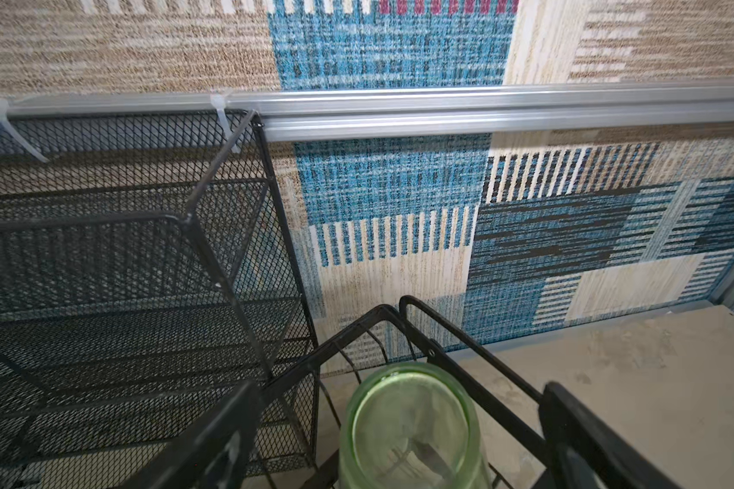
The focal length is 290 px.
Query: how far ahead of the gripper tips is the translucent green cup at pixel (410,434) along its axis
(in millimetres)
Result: ~14 mm.
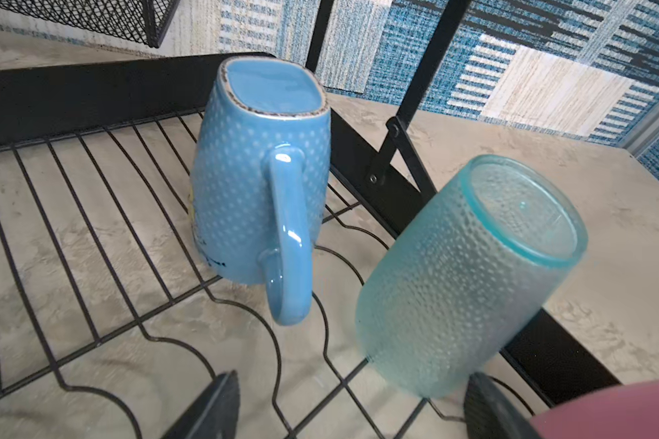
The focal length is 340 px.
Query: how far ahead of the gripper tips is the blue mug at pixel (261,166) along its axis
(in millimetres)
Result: ~82 mm.
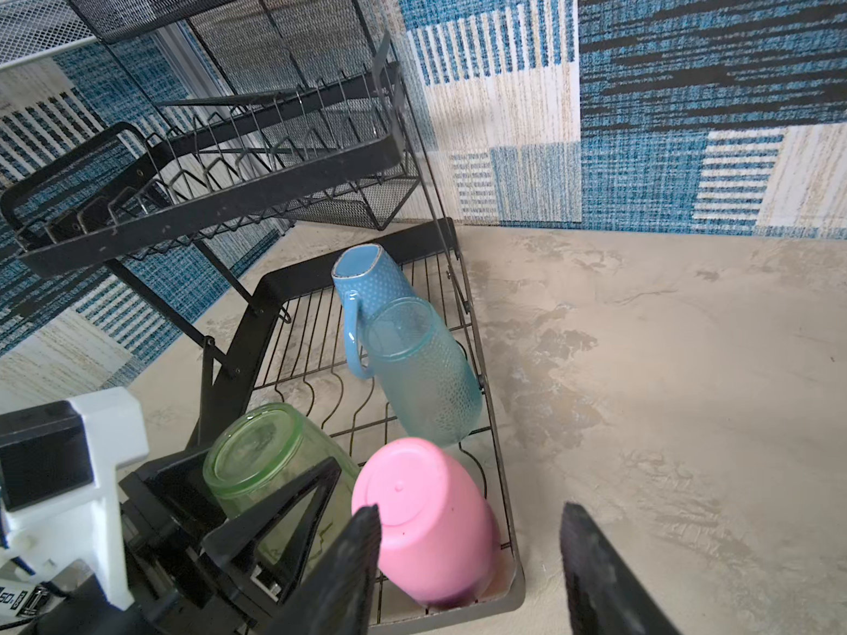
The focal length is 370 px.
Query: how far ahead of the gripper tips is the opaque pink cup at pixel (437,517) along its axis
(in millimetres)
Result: ~71 mm.
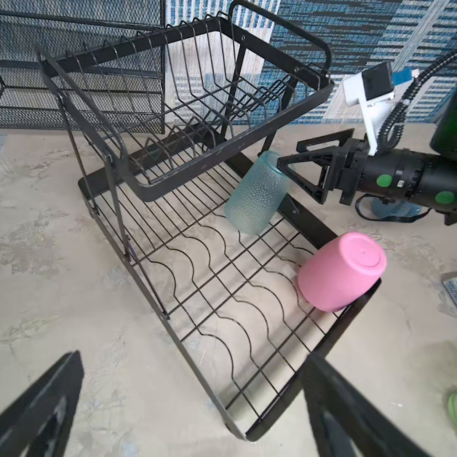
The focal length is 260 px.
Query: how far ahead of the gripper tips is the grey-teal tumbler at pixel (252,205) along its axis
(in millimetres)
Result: ~322 mm.
